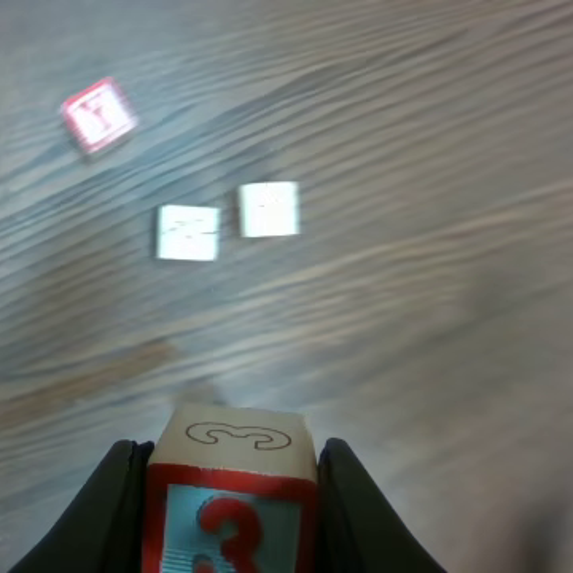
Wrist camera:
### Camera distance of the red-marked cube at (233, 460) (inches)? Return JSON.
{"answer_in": 3.2}

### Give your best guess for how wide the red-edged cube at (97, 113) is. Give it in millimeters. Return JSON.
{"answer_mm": 33}

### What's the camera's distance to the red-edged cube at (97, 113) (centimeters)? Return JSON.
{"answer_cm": 27.5}

